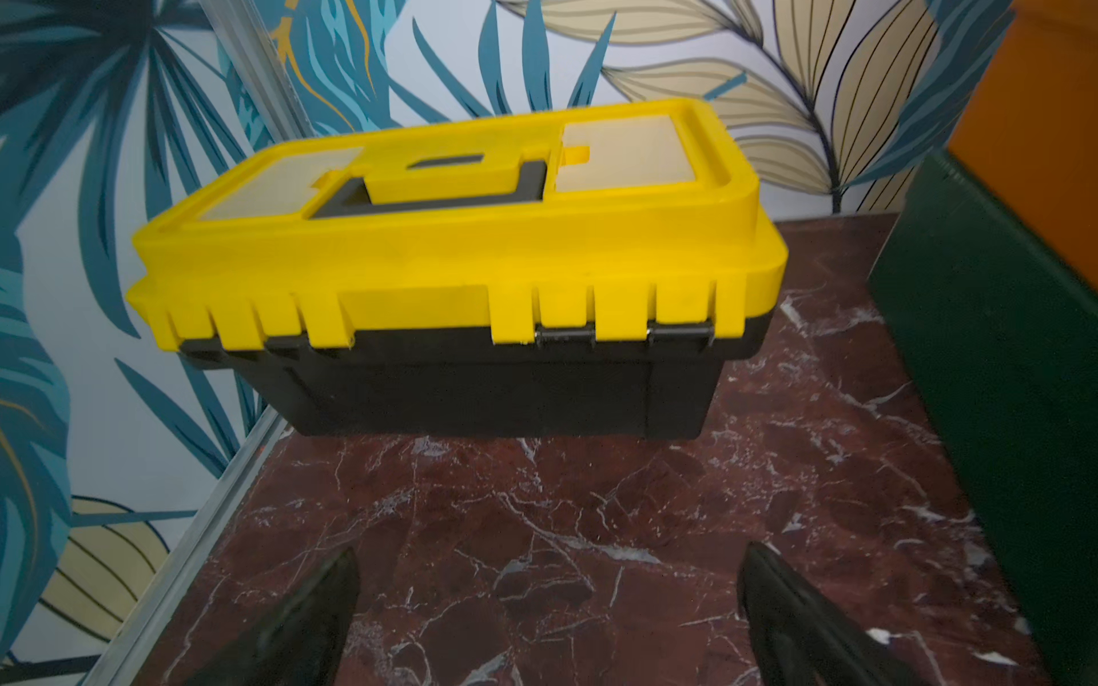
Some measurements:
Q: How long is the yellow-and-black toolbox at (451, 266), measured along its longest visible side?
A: The physical length of the yellow-and-black toolbox at (451, 266) comes to roughly 33.6 centimetres.
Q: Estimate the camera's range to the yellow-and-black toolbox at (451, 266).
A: The camera is separated from the yellow-and-black toolbox at (451, 266) by 18.8 centimetres.
